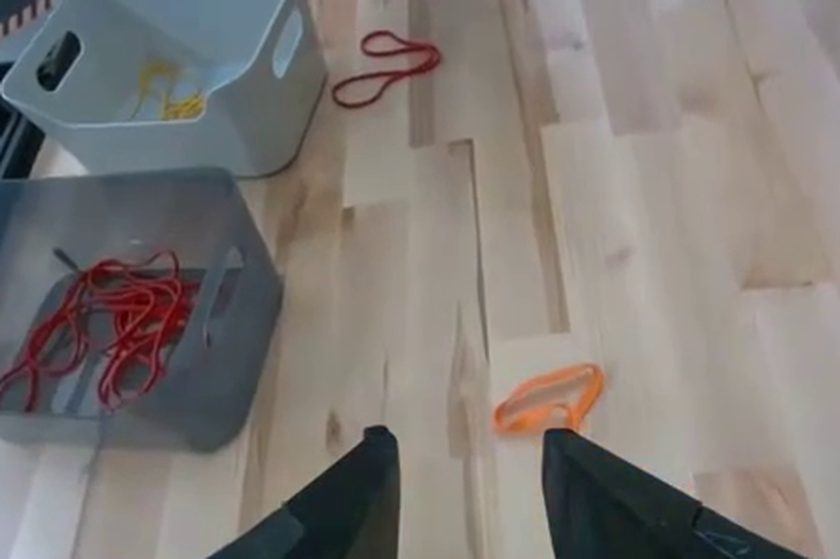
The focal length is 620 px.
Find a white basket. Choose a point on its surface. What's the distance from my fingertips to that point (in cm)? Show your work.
Where the fingertips would meet: pixel (473, 454), depth ≈ 11.0 cm
White basket: pixel (270, 67), depth ≈ 38.2 cm
Forward = object depth - fingertip depth = 38.2 - 11.0 = 27.2 cm
Right of the fingertips ≈ -10.2 cm
Down from the fingertips ≈ -19.4 cm
Total distance = √(forward² + right² + down²) = √(27.2² + (-10.2)² + (-19.4)²) = 34.9 cm
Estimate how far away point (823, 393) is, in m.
0.279
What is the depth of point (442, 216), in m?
0.379
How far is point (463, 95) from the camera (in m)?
0.428
